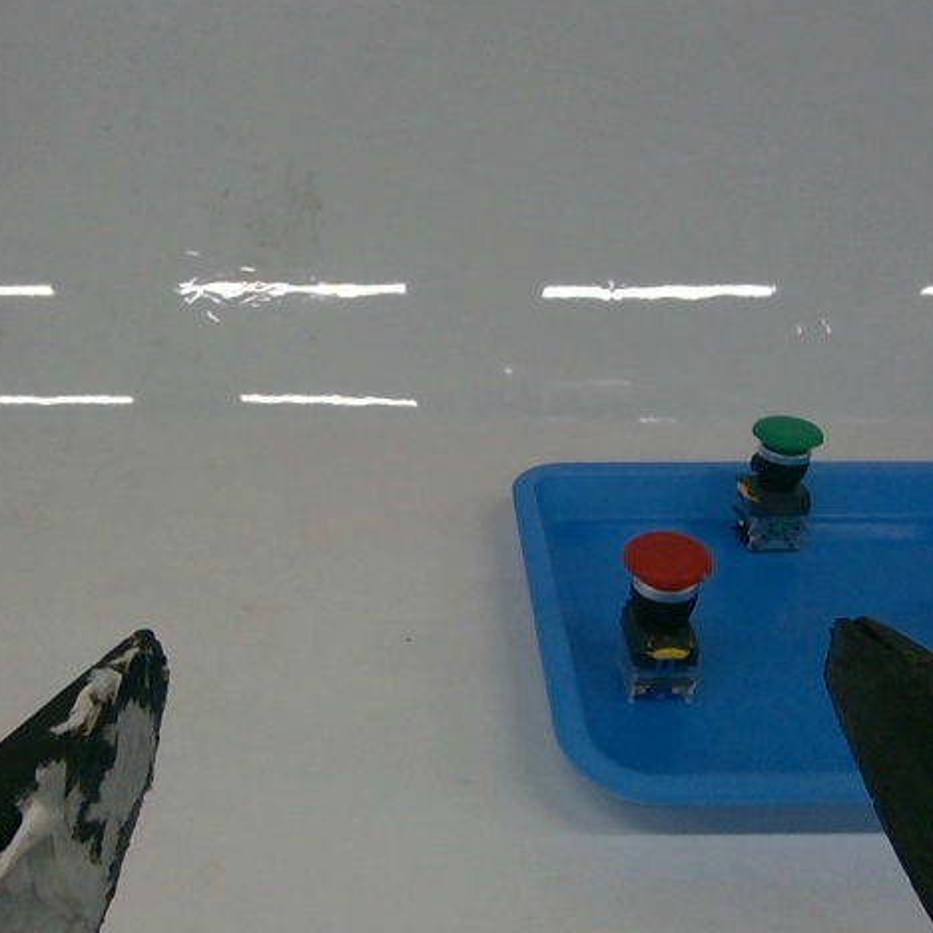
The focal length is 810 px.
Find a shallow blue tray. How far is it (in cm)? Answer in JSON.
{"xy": [924, 549], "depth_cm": 48.5}
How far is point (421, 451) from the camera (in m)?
0.61
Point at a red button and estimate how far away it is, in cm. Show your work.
Pixel: (670, 563)
Opposite edges: (624, 561), (712, 561)
Size in the image = 712 − 624 = 88 px
Physical size ≈ 3.8 cm
Distance from the camera = focal length × physical size ÷ size in the image = 810 × 3.8 ÷ 88 = 35.0 cm
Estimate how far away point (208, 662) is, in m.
0.41
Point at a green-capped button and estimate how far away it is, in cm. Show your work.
Pixel: (790, 435)
Opposite edges: (754, 435), (822, 435)
Size in the image = 822 − 754 = 68 px
Physical size ≈ 3.9 cm
Distance from the camera = focal length × physical size ÷ size in the image = 810 × 3.9 ÷ 68 = 46.5 cm
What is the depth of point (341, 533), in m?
0.51
